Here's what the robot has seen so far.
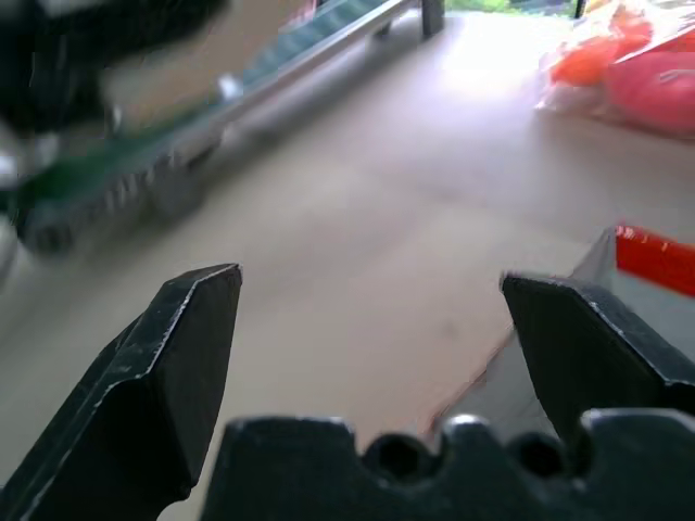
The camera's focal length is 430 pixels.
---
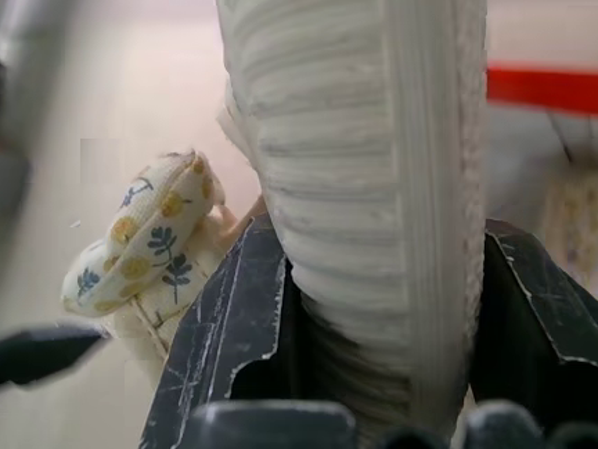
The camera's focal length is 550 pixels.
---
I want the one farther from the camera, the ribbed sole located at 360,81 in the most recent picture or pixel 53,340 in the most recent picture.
Pixel 53,340 in the most recent picture is more distant.
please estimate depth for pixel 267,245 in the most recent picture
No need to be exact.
Pixel 267,245 in the most recent picture sits about 7 cm away.
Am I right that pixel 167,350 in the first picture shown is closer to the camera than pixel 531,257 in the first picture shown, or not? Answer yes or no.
Yes.
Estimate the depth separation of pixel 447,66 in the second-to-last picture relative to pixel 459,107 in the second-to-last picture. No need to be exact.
That's about 7 cm.
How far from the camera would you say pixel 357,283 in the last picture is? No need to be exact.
It's about 6 cm away.
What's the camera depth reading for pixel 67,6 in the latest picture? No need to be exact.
The depth is 42 cm.
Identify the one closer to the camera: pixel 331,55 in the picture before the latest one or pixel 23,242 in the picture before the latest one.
Going with pixel 23,242 in the picture before the latest one.
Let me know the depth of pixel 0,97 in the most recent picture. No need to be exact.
Around 45 cm.
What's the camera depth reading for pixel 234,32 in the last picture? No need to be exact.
6 cm.
